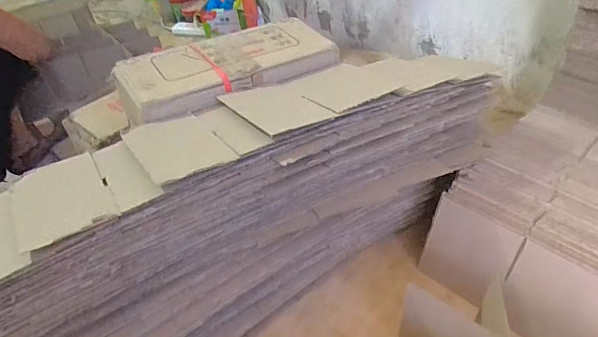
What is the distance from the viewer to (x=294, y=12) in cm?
123.1

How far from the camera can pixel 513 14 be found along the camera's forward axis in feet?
2.590

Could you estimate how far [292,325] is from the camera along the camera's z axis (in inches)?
22.03

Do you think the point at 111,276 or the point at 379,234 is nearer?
the point at 111,276

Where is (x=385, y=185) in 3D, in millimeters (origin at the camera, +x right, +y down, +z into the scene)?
(115, 22, 558)

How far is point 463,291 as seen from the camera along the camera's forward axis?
1.848 feet

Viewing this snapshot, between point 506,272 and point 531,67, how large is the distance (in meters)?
0.479

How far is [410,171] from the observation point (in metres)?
0.569

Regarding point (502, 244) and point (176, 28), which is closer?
point (502, 244)

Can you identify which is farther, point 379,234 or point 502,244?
point 379,234

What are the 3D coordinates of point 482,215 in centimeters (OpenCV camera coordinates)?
(22.9, 5.8, 52.1)

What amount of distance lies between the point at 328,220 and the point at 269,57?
224mm

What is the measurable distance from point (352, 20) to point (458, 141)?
61.2 centimetres

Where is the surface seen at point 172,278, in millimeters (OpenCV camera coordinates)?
(-133, 116, 438)

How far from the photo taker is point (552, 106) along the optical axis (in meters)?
0.684

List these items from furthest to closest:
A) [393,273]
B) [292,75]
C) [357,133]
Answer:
[393,273] > [292,75] > [357,133]

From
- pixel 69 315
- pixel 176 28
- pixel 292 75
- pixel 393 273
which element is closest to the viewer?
pixel 69 315

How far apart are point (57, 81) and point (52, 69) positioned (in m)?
0.034

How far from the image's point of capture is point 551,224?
0.502m

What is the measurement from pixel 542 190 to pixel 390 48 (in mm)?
596

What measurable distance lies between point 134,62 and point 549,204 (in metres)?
0.558

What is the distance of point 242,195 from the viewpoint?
42.4 cm

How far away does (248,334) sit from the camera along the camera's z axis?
539 mm
